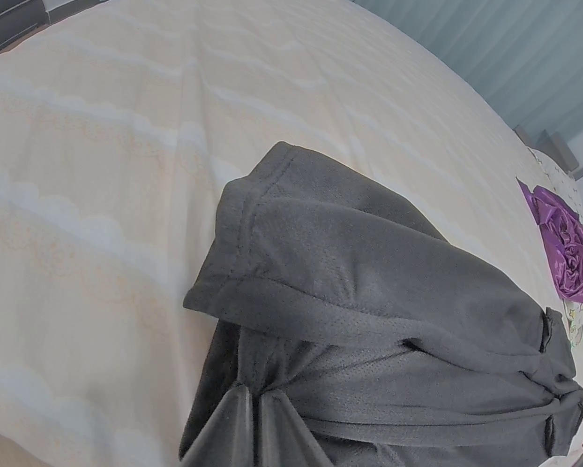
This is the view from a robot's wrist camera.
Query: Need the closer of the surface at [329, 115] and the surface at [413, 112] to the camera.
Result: the surface at [329, 115]
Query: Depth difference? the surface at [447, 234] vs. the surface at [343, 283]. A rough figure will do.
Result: 89 mm
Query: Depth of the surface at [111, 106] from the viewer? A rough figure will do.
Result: 131 mm
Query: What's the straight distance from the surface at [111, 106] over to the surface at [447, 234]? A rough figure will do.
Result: 293 mm
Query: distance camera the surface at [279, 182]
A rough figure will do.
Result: 144 mm
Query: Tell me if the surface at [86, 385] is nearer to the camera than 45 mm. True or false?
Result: false
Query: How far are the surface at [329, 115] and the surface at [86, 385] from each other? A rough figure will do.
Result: 251 mm
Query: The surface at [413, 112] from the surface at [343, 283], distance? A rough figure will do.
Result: 313 mm
